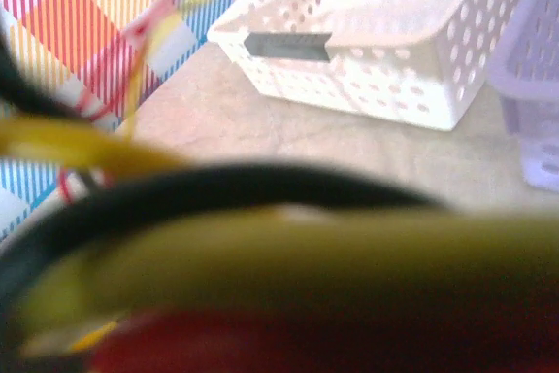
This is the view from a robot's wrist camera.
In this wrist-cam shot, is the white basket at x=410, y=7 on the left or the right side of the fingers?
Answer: Right.
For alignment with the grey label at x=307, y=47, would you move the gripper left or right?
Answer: Right.
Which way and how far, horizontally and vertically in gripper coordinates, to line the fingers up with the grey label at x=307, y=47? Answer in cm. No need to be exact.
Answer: Right by 3cm and up by 3cm.
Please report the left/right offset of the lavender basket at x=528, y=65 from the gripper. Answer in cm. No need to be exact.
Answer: Right by 12cm.
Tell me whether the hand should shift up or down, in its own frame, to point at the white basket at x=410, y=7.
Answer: Up.
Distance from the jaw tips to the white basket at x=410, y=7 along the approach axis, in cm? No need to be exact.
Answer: 30cm.
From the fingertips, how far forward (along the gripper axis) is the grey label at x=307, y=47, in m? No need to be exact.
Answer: 0.18m.
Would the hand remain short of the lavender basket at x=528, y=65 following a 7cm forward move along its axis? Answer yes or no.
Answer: Yes.
